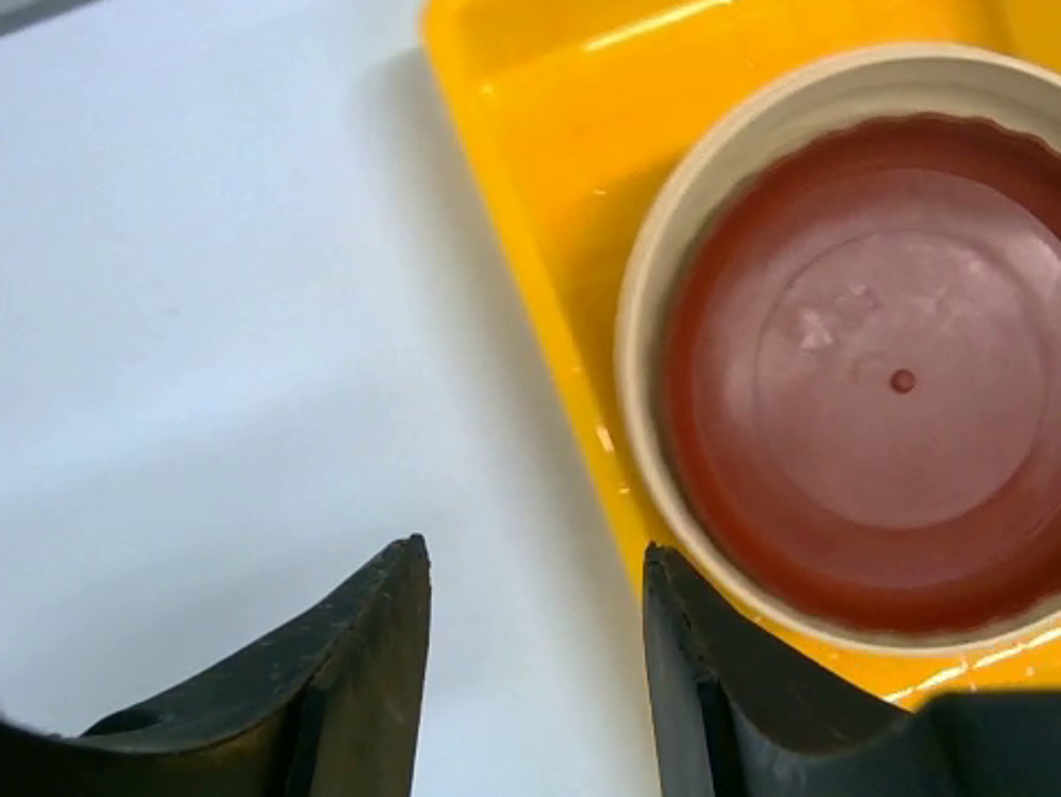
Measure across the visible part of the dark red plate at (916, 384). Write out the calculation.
Physical size ≈ 17.3 cm
Opposite edges: (902, 629), (933, 115)
Apparent size = √((933 − 902)² + (629 − 115)²) = 515 px
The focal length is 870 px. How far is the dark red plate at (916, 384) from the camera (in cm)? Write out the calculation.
Depth = focal length × physical size ÷ apparent size = 870 × 17.3 ÷ 515 = 29.2 cm
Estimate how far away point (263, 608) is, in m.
0.37
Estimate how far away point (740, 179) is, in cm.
28.8
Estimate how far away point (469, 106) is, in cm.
30.1
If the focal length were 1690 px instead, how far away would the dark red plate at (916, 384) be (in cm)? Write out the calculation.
Depth = focal length × physical size ÷ apparent size = 1690 × 17.3 ÷ 515 = 56.8 cm
